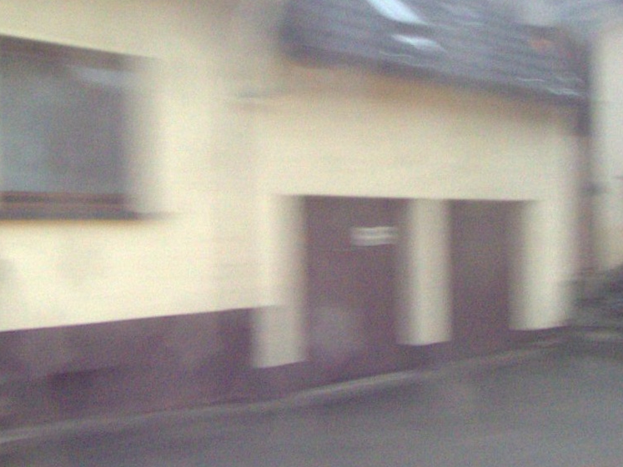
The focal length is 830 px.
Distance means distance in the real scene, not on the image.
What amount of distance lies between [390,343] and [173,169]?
369 cm

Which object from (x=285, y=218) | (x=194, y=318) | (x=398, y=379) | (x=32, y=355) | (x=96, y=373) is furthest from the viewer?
(x=398, y=379)

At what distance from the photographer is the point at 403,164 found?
31.6 feet

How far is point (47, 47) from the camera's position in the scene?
654 centimetres

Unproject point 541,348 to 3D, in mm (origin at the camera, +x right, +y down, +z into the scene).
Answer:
(3083, 1511, 11547)

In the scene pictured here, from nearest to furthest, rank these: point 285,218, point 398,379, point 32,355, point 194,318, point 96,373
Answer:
point 32,355
point 96,373
point 194,318
point 285,218
point 398,379

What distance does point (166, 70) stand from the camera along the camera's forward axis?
7.24 metres

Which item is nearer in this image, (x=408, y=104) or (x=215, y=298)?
(x=215, y=298)

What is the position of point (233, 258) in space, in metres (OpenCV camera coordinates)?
(-0.75, 0.23, 7.77)

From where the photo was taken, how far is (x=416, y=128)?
9.81 metres

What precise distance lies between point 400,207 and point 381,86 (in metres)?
1.41

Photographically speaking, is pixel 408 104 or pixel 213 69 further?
pixel 408 104

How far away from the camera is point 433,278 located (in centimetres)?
1000

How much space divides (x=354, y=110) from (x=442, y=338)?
2.89 m

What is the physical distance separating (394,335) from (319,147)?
2482mm

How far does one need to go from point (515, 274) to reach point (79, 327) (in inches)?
276

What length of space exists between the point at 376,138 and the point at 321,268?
1558 millimetres

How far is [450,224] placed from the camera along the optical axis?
34.8 ft

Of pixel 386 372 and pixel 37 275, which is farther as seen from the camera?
pixel 386 372

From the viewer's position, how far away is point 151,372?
7.03 meters

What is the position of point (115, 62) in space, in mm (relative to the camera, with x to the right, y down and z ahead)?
(-1691, -1408, 7000)

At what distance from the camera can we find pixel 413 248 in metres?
10.1

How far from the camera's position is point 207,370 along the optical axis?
294 inches
